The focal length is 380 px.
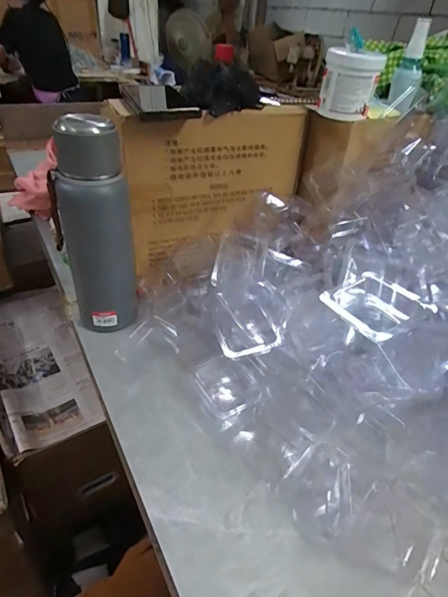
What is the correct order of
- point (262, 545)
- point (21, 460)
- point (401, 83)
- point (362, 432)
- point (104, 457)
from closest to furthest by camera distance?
1. point (262, 545)
2. point (362, 432)
3. point (401, 83)
4. point (21, 460)
5. point (104, 457)

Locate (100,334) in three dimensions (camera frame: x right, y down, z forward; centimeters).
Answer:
(-17.8, 5.2, 54.2)

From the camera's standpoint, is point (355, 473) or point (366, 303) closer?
point (355, 473)

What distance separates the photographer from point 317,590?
315 mm

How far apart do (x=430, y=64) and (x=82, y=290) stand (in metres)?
0.640

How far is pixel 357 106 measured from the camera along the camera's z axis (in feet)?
1.740

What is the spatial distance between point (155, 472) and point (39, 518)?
2.428 feet

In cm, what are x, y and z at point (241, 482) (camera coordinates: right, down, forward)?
(1.8, 18.9, 38.6)

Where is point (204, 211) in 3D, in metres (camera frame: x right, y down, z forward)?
(-0.032, -0.139, 0.599)

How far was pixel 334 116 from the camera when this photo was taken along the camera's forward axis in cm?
54.8

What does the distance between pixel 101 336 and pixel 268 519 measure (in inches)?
12.73

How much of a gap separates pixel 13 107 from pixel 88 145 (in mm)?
1233

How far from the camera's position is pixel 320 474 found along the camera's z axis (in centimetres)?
39.4

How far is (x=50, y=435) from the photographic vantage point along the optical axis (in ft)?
2.593

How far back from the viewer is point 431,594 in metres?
0.320

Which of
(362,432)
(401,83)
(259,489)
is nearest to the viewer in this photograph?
(259,489)

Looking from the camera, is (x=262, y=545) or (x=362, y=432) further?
(x=362, y=432)

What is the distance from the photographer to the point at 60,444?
774 mm

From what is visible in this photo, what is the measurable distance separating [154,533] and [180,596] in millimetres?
54

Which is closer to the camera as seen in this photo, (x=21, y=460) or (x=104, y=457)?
(x=21, y=460)

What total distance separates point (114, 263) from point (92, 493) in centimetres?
71.4

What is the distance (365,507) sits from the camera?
0.370 metres

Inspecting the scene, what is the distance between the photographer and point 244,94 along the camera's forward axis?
0.510m
